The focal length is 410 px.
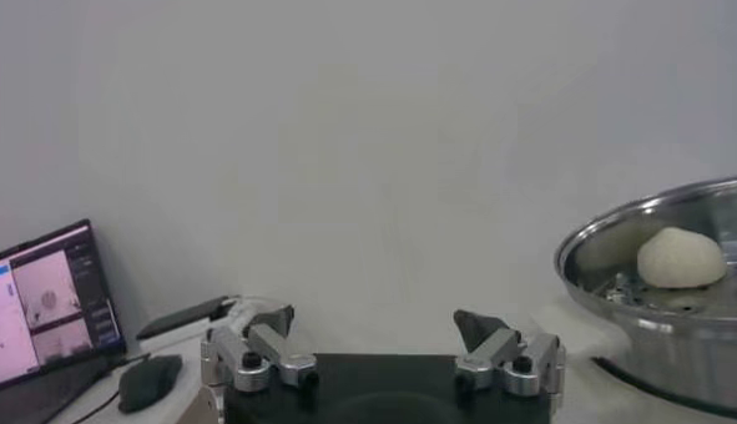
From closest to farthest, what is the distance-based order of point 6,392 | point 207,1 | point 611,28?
point 611,28
point 207,1
point 6,392

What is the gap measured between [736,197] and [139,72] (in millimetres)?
845

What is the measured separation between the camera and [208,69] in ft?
2.197

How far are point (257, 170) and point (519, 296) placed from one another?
1.592ft

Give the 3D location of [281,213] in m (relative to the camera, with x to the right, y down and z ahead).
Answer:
(-0.149, 0.003, 0.699)

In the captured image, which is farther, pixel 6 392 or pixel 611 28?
pixel 6 392

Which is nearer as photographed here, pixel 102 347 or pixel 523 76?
pixel 523 76

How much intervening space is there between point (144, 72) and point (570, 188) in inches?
28.42

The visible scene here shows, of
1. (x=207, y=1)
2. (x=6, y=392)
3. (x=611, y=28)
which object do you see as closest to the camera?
(x=611, y=28)

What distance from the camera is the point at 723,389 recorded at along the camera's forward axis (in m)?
0.263

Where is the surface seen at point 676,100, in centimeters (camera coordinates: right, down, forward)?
(44.2, -16.0, 59.3)

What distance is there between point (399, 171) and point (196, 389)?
42.1 centimetres

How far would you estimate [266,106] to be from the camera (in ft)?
2.199

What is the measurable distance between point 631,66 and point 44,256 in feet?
3.324

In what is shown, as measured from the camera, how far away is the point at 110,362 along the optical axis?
0.666 metres

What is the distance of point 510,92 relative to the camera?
0.625 m

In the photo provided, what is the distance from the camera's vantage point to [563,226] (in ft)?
2.151

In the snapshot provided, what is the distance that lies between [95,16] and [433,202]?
2.113 feet

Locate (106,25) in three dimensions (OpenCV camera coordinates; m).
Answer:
(-0.440, -0.312, 0.675)

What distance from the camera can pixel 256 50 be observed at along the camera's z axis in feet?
2.154

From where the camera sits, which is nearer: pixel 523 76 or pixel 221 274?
pixel 523 76

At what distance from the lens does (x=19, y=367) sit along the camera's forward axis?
725mm

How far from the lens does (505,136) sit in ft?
2.094
